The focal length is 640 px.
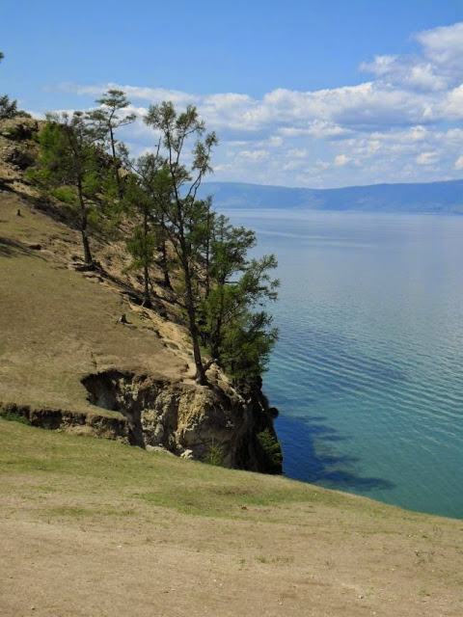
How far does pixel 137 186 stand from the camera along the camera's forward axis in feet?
154

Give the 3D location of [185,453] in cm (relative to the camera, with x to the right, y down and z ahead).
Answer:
(-268, 848, 3756)

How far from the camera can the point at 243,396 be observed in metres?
48.7

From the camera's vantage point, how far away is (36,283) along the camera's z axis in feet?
163

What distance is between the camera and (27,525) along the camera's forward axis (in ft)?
57.5

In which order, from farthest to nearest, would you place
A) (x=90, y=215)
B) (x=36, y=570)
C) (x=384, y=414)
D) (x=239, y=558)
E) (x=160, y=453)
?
(x=90, y=215)
(x=384, y=414)
(x=160, y=453)
(x=239, y=558)
(x=36, y=570)

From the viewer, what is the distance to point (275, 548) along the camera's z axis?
63.0ft

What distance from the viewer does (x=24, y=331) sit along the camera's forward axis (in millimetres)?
39688

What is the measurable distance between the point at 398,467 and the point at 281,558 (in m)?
32.2

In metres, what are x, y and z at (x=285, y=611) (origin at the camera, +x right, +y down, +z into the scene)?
(1.23, 6.85, 14.51)

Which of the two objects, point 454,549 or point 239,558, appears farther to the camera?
point 454,549

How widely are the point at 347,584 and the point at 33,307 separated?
108ft

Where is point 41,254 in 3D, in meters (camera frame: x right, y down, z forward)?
(-17.48, -4.94, 59.28)

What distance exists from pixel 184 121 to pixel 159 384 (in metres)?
15.9

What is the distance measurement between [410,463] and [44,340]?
2825cm

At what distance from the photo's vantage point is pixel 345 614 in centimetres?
1474

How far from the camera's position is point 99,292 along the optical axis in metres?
54.2

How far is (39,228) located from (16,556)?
55.7 meters

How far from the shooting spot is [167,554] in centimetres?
1711

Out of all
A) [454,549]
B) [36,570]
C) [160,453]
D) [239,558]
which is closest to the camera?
[36,570]

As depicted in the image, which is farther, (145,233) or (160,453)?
(145,233)

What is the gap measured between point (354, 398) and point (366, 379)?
572cm

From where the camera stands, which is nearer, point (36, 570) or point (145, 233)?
point (36, 570)
